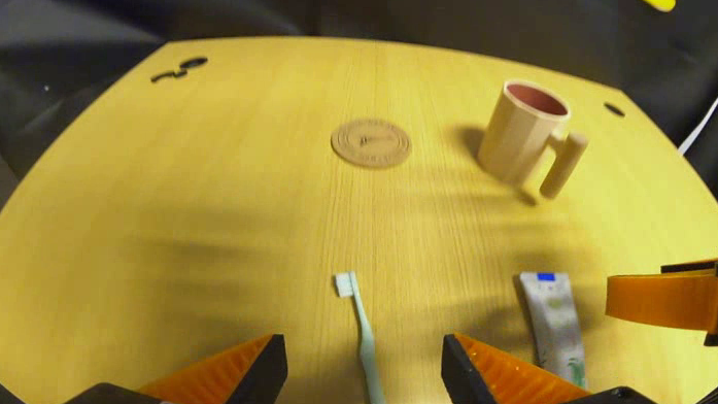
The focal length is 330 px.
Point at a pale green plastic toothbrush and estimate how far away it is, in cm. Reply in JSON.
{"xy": [371, 374], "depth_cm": 19.5}
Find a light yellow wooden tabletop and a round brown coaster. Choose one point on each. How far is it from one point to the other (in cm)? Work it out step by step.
Light yellow wooden tabletop: pixel (175, 230), depth ≈ 26.6 cm
Round brown coaster: pixel (371, 144), depth ≈ 37.6 cm
Offset across the image ≈ 20.9 cm
Depth offset = 37.6 - 26.6 = 11.0 cm
Distance = sqrt(offset across the image^2 + depth offset^2) = sqrt(20.9^2 + 11.0^2) = 23.6 cm
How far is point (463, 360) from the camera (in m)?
0.115
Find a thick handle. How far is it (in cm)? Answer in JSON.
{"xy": [565, 164], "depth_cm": 26.2}
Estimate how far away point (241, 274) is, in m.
0.245
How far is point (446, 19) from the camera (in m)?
0.555
